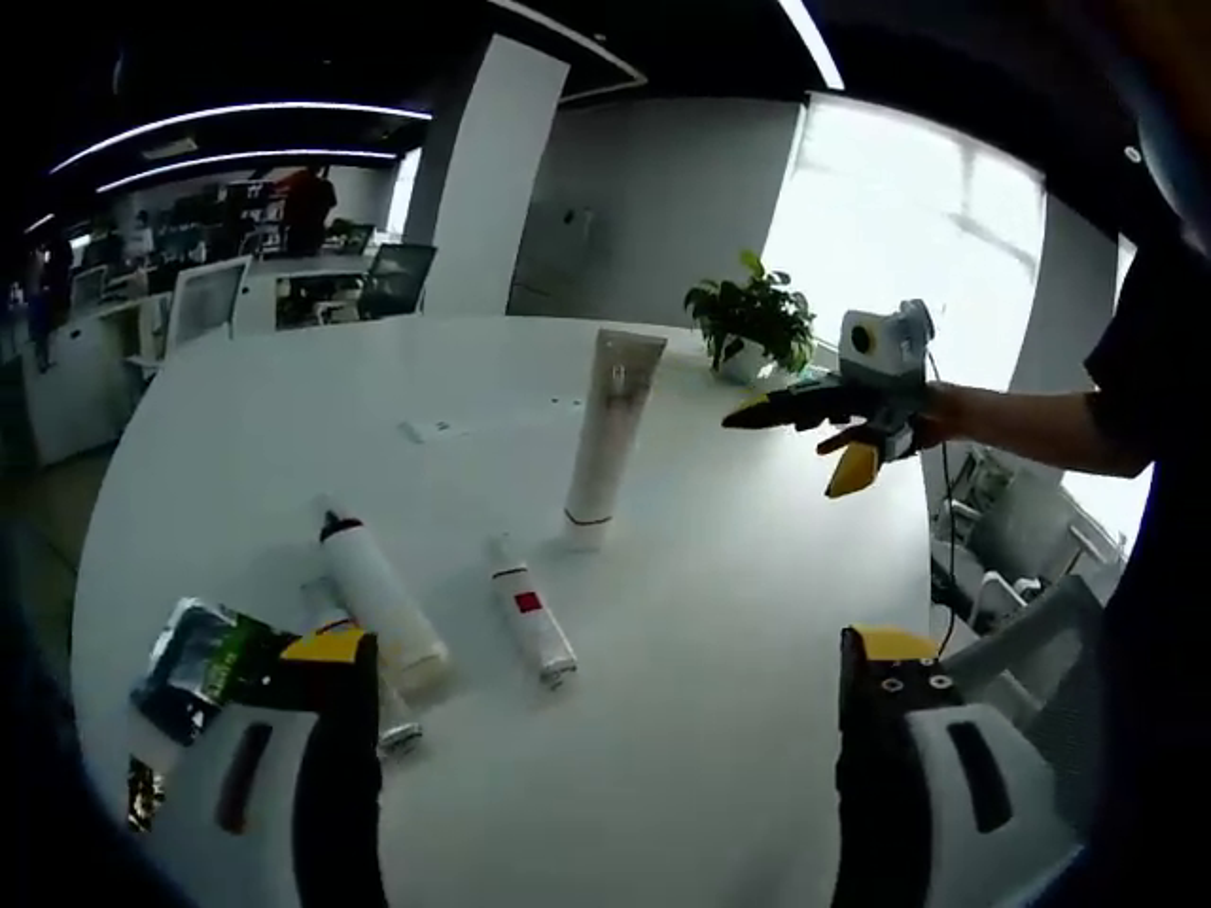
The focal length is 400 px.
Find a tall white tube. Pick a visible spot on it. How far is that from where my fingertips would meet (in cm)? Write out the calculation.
Where the fingertips would meet: pixel (604, 608), depth: about 12.4 cm
Tall white tube: pixel (629, 358), depth: about 26.8 cm
Forward = object depth - fingertip depth = 26.8 - 12.4 = 14.4 cm
Right of the fingertips: about 1.4 cm
Down from the fingertips: about -11.6 cm
Straight-line distance = sqrt(forward^2 + right^2 + down^2) = sqrt(14.4^2 + 1.4^2 + (-11.6)^2) = 18.5 cm
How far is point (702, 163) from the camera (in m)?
2.273
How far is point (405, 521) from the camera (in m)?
0.312
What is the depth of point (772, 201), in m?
2.079
